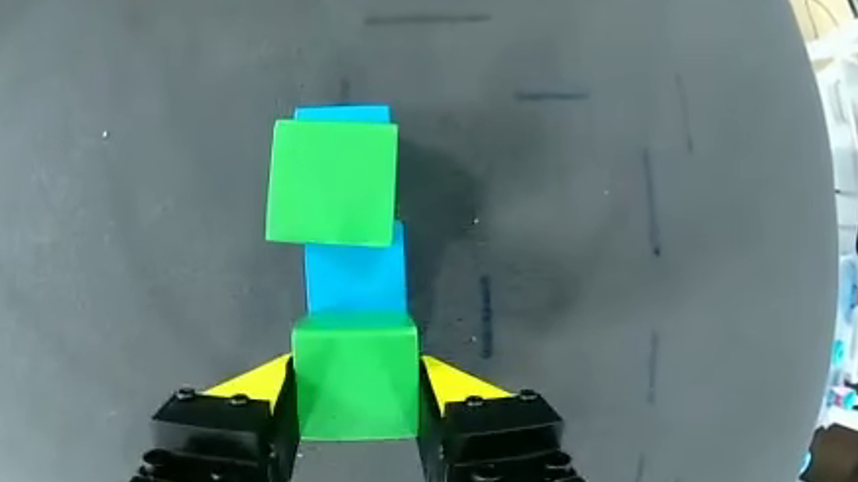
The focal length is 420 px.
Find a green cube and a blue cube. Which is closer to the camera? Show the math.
Green cube: pixel (331, 174), depth ≈ 9.7 cm
Blue cube: pixel (349, 278), depth ≈ 12.5 cm
Comparison: 9.7 < 12.5
Answer: green cube
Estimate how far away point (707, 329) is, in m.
0.15
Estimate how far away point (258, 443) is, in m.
0.07
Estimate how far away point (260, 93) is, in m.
0.16
